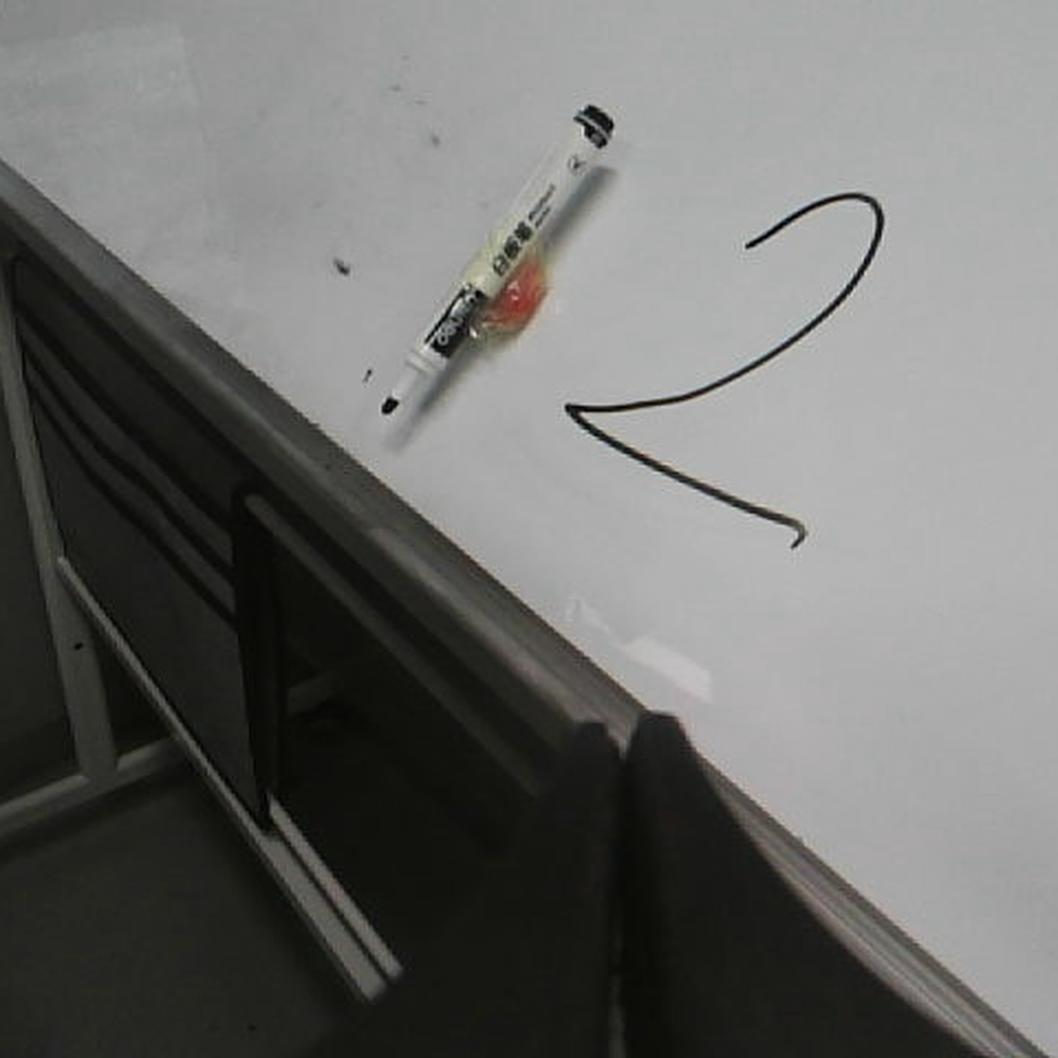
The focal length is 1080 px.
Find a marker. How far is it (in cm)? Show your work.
Location: (569, 164)
Opposite edges: (387, 412), (605, 113)
Apparent size = √((605 − 387)² + (412 − 113)²) = 370 px
Actual size ≈ 13.7 cm
Depth = focal length × actual size / apparent size = 1080 × 13.7 / 370 = 40.0 cm
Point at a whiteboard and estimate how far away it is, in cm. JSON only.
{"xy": [1026, 688], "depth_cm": 27.7}
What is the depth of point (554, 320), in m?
0.402
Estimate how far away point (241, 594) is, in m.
0.643
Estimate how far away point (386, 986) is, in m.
0.066
